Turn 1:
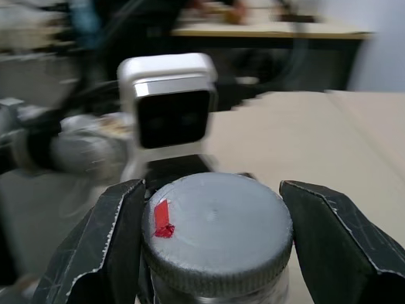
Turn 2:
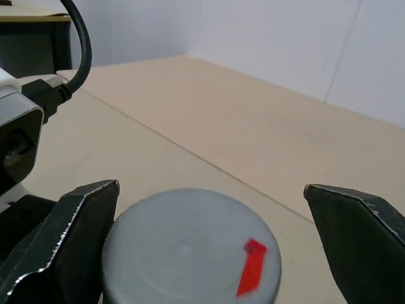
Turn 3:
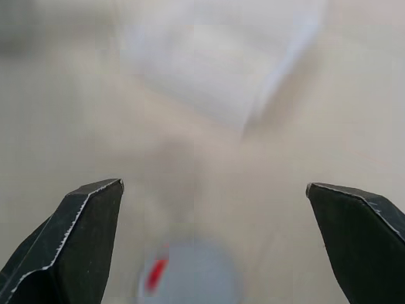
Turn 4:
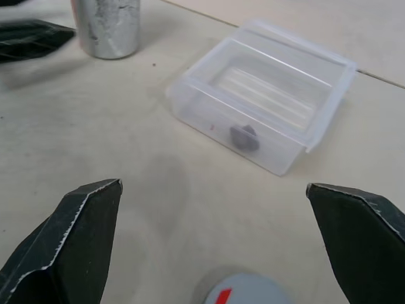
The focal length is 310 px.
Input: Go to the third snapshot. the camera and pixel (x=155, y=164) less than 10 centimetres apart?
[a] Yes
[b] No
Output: b
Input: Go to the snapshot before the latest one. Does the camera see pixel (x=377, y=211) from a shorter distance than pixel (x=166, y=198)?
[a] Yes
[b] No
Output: a
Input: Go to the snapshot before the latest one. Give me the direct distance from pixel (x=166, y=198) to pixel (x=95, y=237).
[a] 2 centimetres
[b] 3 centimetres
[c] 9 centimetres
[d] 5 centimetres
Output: c
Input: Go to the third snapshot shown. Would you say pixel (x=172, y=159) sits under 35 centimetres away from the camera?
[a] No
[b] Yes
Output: b
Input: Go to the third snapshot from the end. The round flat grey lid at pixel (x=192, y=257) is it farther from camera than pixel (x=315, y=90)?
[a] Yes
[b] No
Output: b
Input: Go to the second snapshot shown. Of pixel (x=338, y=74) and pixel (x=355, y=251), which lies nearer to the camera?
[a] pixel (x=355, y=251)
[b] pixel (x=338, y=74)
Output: a
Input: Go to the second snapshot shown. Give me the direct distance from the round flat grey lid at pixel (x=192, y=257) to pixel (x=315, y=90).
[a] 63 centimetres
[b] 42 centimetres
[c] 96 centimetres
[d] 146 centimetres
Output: a
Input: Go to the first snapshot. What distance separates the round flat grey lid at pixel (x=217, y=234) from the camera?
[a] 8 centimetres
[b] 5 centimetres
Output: a
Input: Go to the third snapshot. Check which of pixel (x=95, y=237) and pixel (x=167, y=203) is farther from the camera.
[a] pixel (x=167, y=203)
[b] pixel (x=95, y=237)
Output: a
